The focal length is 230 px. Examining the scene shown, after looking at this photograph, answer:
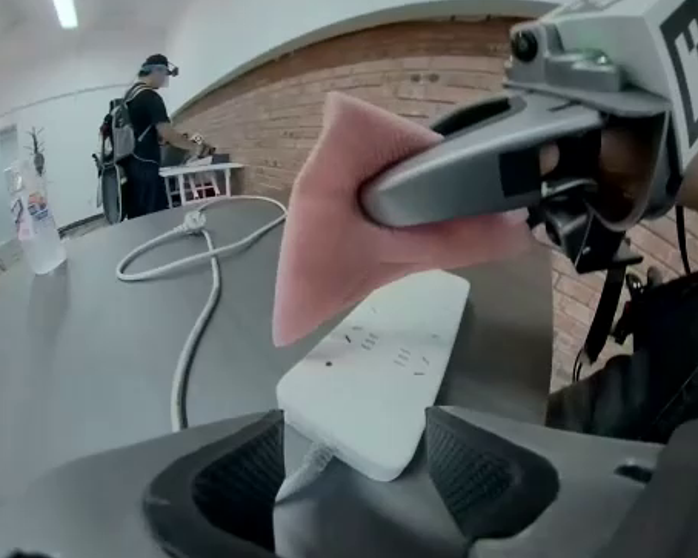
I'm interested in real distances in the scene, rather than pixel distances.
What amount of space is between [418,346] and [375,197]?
10.8 cm

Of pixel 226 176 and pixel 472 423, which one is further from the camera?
pixel 226 176

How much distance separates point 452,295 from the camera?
22.4cm

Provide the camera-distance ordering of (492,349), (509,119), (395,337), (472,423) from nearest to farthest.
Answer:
(472,423) < (509,119) < (395,337) < (492,349)

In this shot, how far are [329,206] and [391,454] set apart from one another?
130 mm

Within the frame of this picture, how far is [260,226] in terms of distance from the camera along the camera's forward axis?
0.431 m

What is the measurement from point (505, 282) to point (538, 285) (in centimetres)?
8.2

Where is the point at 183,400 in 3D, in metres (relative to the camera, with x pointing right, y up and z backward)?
(-0.117, -0.083, -0.130)

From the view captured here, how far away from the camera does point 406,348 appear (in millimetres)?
158

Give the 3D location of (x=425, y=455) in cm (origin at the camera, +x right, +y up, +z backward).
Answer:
(4.7, -10.8, -11.5)

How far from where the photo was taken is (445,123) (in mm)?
123

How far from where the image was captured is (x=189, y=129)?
7.969ft

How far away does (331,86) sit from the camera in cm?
93.5

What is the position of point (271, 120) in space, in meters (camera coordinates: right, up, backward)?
(-0.489, 1.006, -1.299)

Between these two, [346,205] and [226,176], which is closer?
[346,205]

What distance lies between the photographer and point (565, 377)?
65.3 centimetres

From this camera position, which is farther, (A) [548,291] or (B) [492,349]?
(A) [548,291]

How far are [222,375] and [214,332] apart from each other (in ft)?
0.166

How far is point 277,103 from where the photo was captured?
1.213m

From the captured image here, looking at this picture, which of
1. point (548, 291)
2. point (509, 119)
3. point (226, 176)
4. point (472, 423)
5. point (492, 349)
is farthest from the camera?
point (226, 176)

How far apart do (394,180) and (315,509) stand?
0.173 meters

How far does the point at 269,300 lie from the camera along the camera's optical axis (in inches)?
9.37

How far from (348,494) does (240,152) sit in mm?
2116
